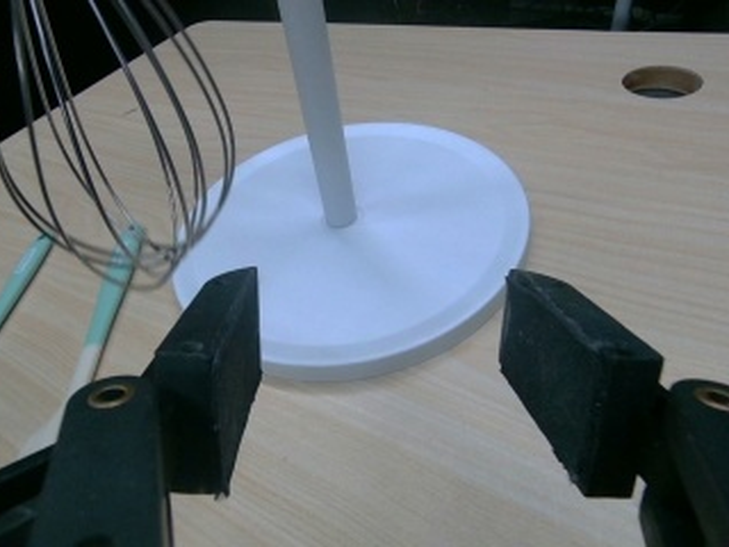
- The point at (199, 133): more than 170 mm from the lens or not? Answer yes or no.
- yes
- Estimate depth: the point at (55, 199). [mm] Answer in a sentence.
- It's 382 mm away.
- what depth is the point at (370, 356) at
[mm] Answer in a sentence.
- The point at (370, 356) sits about 222 mm away.
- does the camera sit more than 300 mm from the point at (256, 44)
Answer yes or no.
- yes
